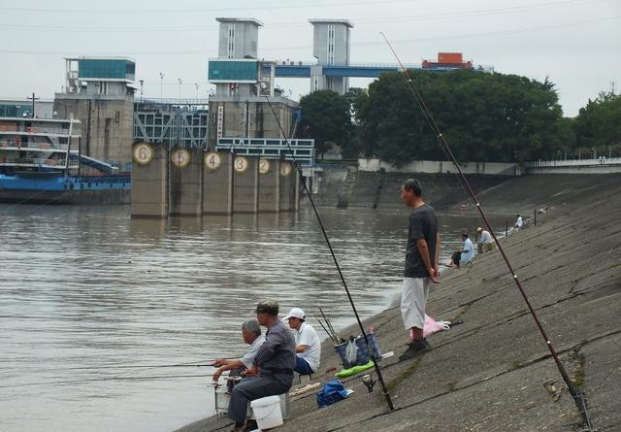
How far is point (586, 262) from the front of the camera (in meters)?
16.9

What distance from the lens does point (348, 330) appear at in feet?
63.1

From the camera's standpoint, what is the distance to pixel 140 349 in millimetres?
18141

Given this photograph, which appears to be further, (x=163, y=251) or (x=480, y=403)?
(x=163, y=251)

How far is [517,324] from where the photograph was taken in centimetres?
1212

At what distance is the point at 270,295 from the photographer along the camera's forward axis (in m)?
27.6

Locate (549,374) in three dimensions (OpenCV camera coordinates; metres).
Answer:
(1.82, 1.20, 9.12)

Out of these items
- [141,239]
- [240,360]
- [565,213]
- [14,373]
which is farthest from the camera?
[141,239]

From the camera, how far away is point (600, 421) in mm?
7512

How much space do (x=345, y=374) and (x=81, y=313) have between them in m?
11.9

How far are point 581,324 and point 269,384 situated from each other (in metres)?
2.95

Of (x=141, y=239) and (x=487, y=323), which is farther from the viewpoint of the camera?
(x=141, y=239)

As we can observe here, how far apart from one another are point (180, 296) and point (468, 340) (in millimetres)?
15405

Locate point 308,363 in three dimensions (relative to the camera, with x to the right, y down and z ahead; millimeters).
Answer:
(-25, 1534, 12461)

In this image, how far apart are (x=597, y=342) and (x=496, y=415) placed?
1.90m

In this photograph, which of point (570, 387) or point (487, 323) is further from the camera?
point (487, 323)

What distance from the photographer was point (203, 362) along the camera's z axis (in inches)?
672

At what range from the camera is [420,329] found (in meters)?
11.8

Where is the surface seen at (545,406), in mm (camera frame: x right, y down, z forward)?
(1621, 1310, 8250)

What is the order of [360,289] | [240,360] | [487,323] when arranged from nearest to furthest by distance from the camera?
[240,360] → [487,323] → [360,289]

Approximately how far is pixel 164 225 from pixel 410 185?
58131 mm

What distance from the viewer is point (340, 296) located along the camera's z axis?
27516mm

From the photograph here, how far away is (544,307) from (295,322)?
3012mm
